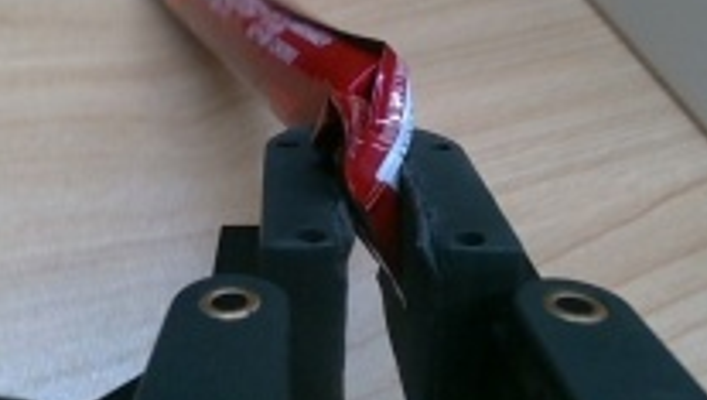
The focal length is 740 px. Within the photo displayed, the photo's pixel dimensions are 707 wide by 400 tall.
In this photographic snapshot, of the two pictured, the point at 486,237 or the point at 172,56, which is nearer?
the point at 486,237

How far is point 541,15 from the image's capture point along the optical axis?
0.214 metres

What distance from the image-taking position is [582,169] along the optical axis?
18.0 centimetres

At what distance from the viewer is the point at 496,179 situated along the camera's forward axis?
0.173 meters

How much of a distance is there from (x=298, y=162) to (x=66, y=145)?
7.4 centimetres

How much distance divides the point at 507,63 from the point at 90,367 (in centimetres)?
12.9

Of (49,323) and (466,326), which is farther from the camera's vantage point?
(49,323)

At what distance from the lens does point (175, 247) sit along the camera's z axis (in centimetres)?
14.4

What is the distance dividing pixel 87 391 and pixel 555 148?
11.9 centimetres

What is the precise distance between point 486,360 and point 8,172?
10.8 centimetres

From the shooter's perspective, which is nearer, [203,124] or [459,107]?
[203,124]

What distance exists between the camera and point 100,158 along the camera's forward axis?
152 mm

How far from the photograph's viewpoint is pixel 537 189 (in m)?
0.173

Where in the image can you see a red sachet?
[295, 52]

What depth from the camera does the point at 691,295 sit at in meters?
0.165

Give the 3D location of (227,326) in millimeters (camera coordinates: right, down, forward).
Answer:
(-12, 12, 69)

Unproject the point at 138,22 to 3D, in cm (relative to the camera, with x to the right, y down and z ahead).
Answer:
(-5.4, -4.4, 17.9)

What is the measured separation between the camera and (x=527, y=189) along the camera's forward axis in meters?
0.173
